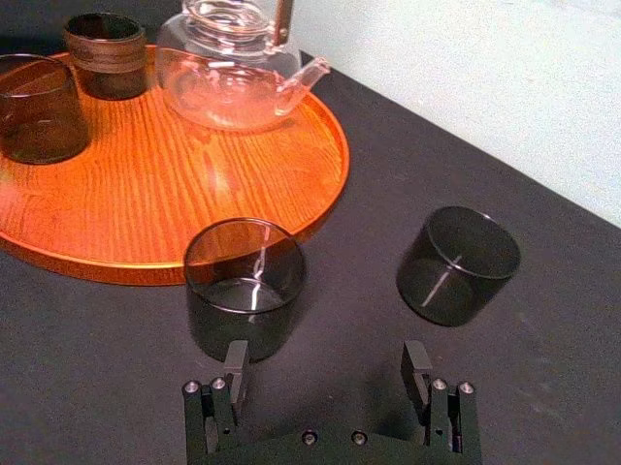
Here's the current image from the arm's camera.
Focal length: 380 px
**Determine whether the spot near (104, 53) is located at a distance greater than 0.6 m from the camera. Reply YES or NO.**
NO

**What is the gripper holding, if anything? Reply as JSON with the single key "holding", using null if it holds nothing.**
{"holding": null}

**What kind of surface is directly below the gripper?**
A dark, flat tabletop

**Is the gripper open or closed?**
The gripper is open, with its two fingers spread apart.

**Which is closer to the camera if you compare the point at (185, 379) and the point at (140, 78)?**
The point at (185, 379) is closer to the camera.

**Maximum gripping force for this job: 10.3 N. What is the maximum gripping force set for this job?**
10.3 N

